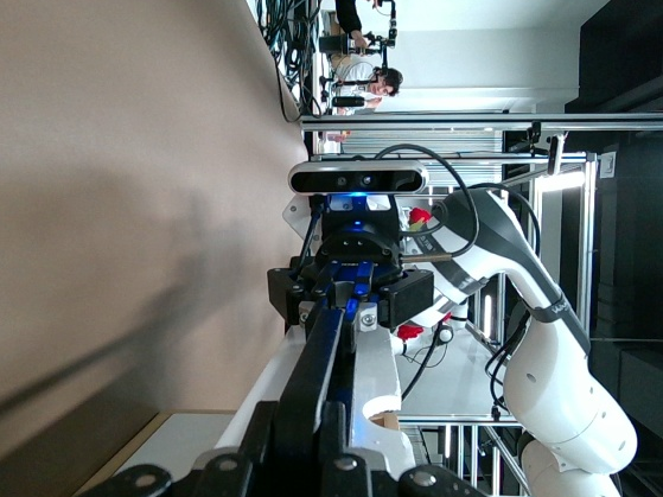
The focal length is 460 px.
1. Looking at this photo, what's the depth of point x=112, y=278? I need it in centimetres. Tell me briefly.
Roughly 35.8 centimeters from the viewpoint.
2. i need the depth for point x=29, y=457
I need it in centimetres. Answer in a sentence.
Point x=29, y=457 sits about 26.9 centimeters away.
3. Which is nearest the camera out of point x=147, y=234 and point x=354, y=190? Answer in a sentence.
Point x=354, y=190 is closest.
4. For the log: distance between point x=354, y=190 and point x=112, y=278? I need it in centimetres. Answer in a sentence.
That's roughly 20.2 centimeters.
5. From the camera, how far is point x=138, y=204? I need it in centimetres. Tell me briefly.
40.2 centimeters, roughly.
